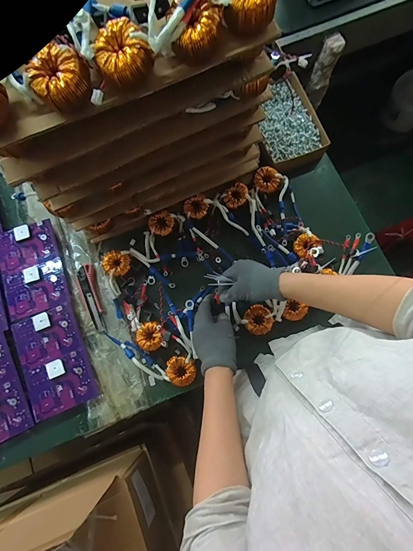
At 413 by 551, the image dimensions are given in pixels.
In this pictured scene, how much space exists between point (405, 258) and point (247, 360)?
83.1 cm

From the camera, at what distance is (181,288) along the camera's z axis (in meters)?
0.629

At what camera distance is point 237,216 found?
636 mm

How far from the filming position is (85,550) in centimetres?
46.8

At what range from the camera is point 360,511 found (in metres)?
0.187

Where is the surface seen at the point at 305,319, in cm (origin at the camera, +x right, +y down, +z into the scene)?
(20.0, 8.8, 58.1)

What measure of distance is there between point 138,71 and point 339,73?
1.392 meters

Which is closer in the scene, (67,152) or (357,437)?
(357,437)

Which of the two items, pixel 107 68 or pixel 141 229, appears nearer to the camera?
pixel 107 68

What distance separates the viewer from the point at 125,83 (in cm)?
32.0

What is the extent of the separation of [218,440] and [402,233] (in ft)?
3.489

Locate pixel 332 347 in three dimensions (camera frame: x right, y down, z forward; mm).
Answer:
(148, 84, 339)

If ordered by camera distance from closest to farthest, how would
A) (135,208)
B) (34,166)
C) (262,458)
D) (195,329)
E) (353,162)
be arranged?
1. (262,458)
2. (34,166)
3. (195,329)
4. (135,208)
5. (353,162)

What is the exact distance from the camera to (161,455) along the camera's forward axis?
31.41 inches

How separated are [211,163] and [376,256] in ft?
1.328

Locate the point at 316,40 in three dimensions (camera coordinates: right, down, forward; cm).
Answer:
(29.2, -62.1, 76.5)

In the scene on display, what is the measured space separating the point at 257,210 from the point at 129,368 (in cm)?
43.6

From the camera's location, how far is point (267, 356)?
20.98 inches

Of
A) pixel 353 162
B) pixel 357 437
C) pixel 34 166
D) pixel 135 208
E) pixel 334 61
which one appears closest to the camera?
pixel 357 437

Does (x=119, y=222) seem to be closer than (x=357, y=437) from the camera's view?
No

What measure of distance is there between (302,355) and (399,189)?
161.2 cm

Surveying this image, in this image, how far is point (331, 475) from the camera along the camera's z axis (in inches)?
8.47

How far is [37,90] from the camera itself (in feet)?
1.006
